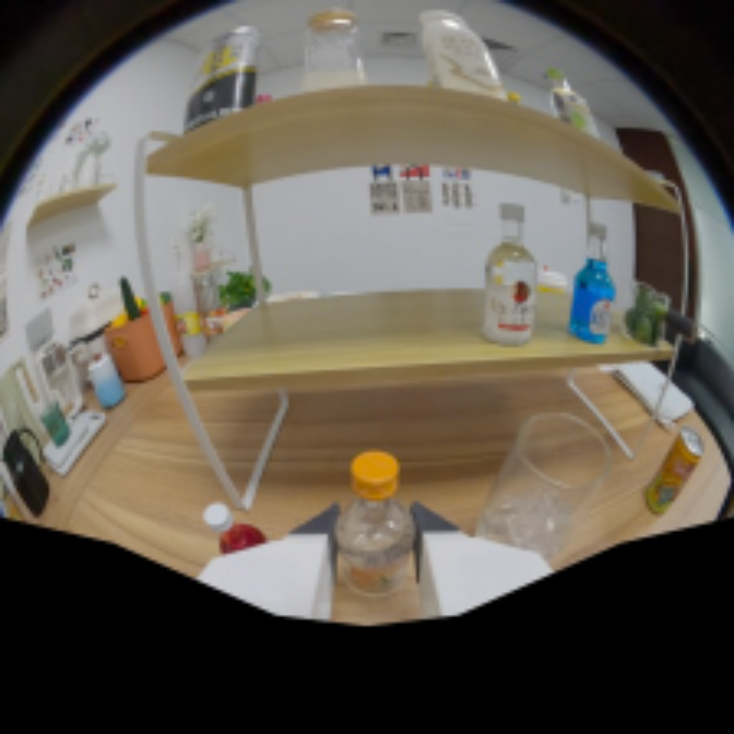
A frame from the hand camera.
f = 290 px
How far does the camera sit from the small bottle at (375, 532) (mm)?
98 mm.
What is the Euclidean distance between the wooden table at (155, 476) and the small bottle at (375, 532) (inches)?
13.8 in.
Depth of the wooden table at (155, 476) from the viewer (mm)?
282 mm.
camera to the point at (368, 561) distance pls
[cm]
9.5 cm.
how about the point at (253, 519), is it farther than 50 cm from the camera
Nope.
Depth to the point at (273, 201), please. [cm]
163.7 cm.
